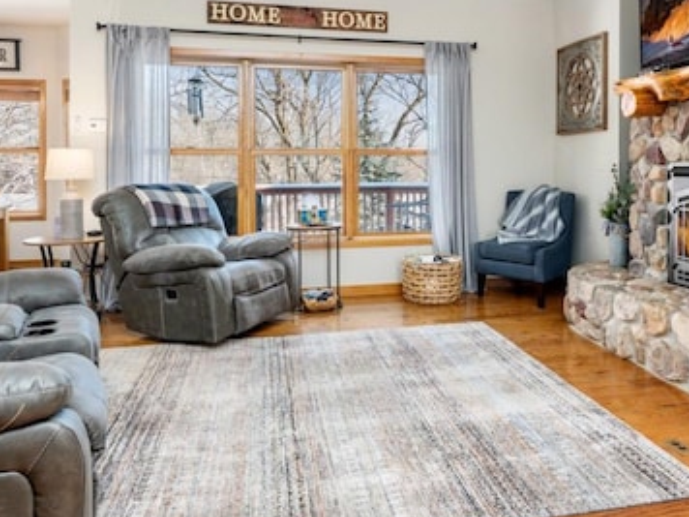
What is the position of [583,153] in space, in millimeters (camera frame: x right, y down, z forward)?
(1954, -852, 4902)

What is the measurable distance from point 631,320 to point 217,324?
7.91ft

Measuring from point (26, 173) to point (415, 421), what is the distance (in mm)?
5545

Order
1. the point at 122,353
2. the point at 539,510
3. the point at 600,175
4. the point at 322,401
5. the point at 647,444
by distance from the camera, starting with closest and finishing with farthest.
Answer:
the point at 539,510
the point at 647,444
the point at 322,401
the point at 122,353
the point at 600,175

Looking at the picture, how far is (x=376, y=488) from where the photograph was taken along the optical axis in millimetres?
2212

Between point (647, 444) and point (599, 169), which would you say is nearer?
point (647, 444)

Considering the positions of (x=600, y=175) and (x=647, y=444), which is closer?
(x=647, y=444)

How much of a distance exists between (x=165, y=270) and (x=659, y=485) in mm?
2950

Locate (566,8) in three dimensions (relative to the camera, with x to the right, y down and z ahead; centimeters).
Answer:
(189, -212, 503)

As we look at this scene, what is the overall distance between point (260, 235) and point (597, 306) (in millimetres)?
2369

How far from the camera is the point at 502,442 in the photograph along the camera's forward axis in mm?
2490

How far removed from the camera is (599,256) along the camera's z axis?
4685mm

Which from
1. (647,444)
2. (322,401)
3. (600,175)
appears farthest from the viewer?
(600,175)

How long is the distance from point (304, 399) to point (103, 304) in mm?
2472

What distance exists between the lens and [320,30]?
503 centimetres

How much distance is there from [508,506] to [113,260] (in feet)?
10.2

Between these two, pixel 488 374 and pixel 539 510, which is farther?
pixel 488 374

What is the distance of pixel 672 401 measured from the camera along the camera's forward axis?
2.85 metres

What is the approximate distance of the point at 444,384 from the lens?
316 cm

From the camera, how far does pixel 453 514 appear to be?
79.8 inches

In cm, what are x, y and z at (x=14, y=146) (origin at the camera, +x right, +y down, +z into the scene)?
(-328, -115, 669)

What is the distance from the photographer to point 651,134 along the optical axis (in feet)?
12.6

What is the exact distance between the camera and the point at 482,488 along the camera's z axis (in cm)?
216
